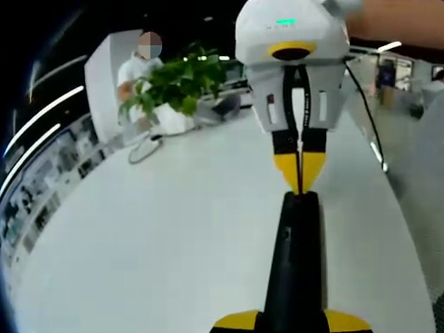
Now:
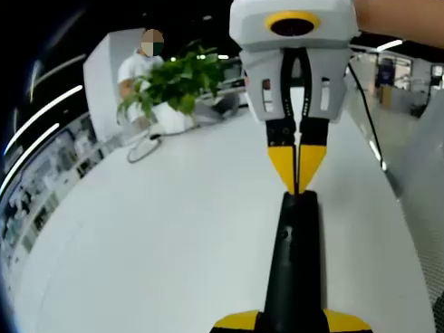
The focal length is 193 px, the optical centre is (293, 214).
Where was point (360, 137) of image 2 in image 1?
[361, 139]
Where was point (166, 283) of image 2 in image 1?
[167, 283]
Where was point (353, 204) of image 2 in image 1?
[354, 204]
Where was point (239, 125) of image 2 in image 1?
[241, 126]
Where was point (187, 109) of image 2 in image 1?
[188, 110]
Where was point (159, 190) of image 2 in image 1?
[160, 191]
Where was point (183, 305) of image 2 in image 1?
[184, 305]
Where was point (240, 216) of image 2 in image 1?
[241, 217]
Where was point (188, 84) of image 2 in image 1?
[189, 85]
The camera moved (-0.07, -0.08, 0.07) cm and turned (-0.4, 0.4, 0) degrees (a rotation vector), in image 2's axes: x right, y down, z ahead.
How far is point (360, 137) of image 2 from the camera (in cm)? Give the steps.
Match in image 1: (361, 139)
Lens distortion: too large to triangulate
Estimated depth ~ 35.0 cm
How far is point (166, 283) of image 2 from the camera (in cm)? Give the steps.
Match in image 1: (167, 283)
Lens distortion: too large to triangulate
Estimated depth ~ 14.1 cm
